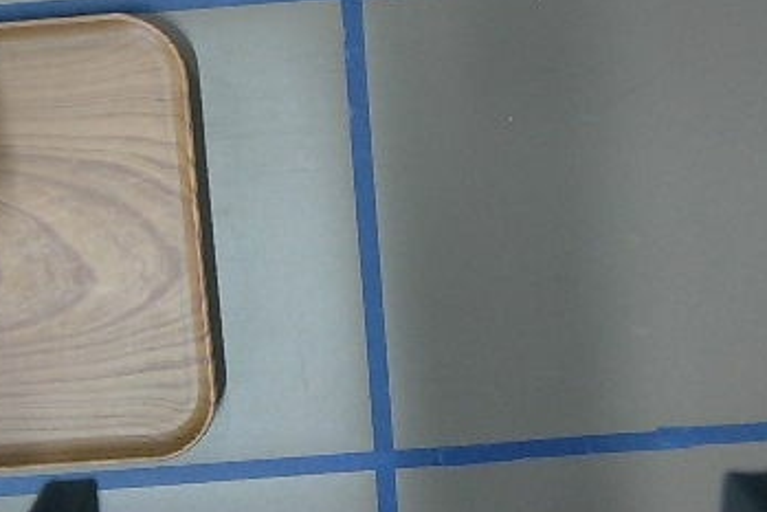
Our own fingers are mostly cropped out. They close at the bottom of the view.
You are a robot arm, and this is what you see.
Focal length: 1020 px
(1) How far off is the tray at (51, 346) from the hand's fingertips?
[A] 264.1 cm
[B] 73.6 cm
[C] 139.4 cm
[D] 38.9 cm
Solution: [D]
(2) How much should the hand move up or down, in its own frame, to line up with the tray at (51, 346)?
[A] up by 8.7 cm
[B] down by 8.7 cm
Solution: [B]
